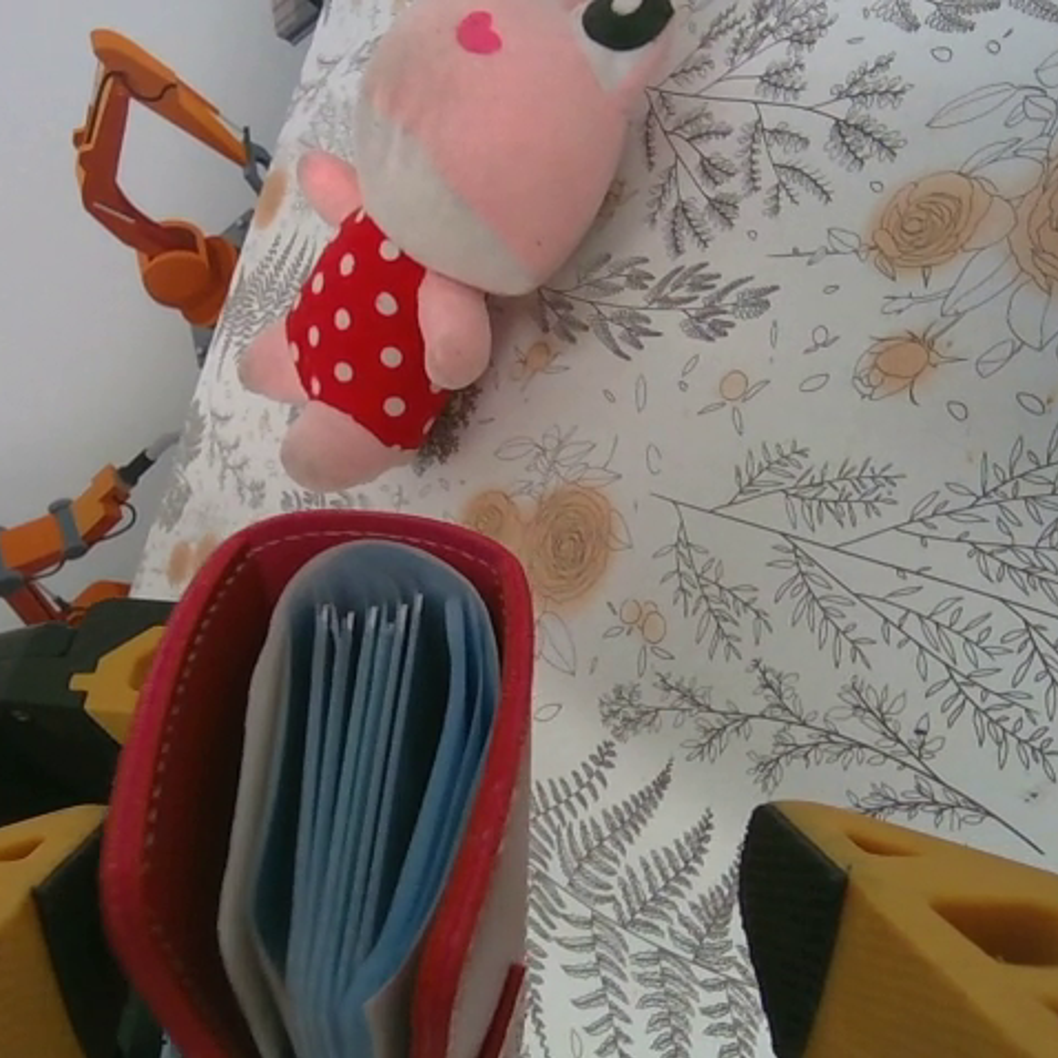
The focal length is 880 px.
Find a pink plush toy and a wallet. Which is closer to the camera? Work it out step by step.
Pink plush toy: at (492, 100), depth ≈ 26.9 cm
Wallet: at (315, 851), depth ≈ 8.2 cm
Comparison: 8.2 < 26.9
Closer to the camera: wallet
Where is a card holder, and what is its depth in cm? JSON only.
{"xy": [178, 797], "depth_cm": 8.6}
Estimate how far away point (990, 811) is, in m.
0.192
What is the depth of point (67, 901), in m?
0.077
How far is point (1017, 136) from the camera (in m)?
0.216
